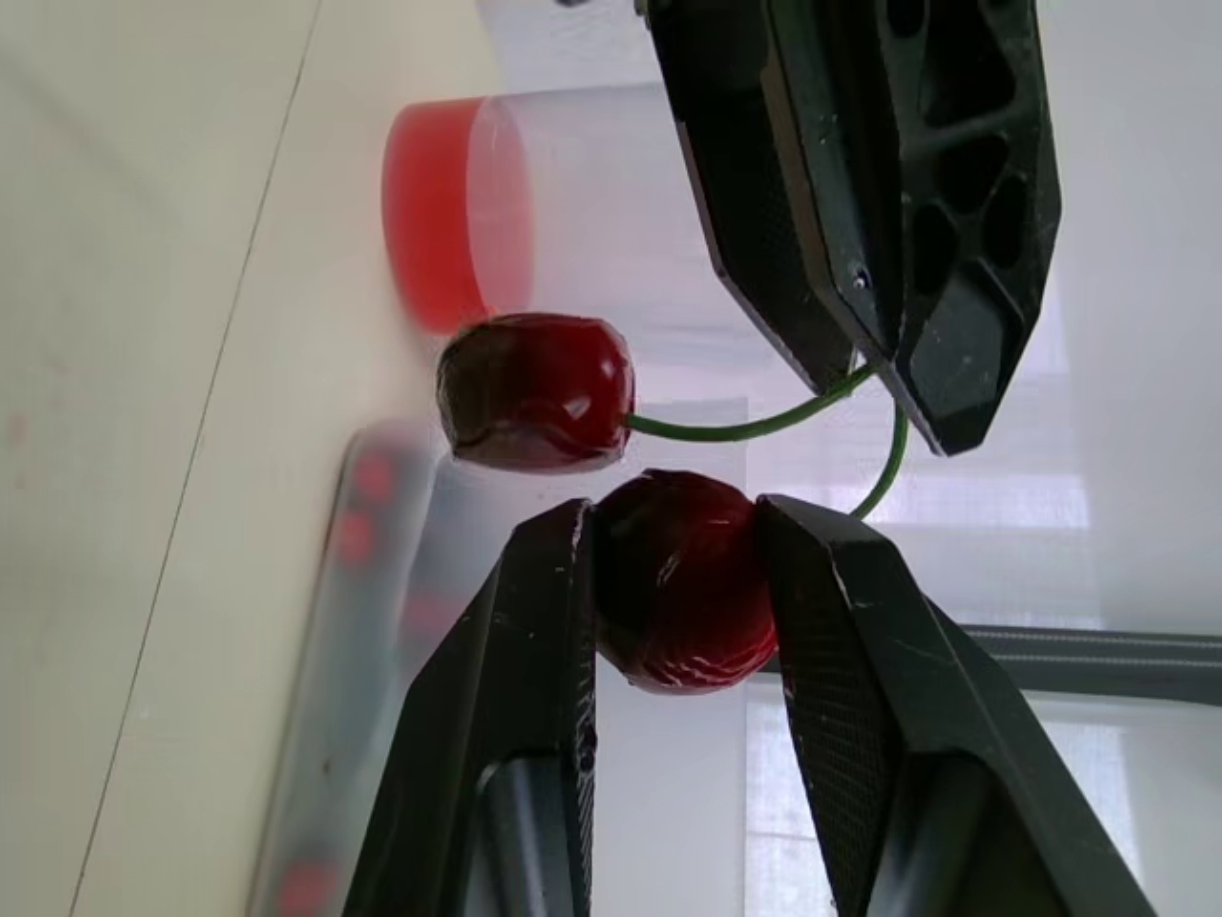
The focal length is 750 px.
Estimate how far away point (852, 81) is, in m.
0.073
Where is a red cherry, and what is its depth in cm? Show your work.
Position in the image: (680, 583)
Edge pixels: (682, 472), (687, 691)
Size in pixels = √((687 - 682)² + (691 - 472)²) = 219 px
Actual size ≈ 2.9 cm
Depth = focal length × actual size / size in pixels = 750 × 2.9 / 219 = 9.9 cm
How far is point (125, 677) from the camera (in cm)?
26.7
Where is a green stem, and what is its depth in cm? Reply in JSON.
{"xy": [850, 381], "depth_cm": 11.1}
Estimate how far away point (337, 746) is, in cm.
35.1
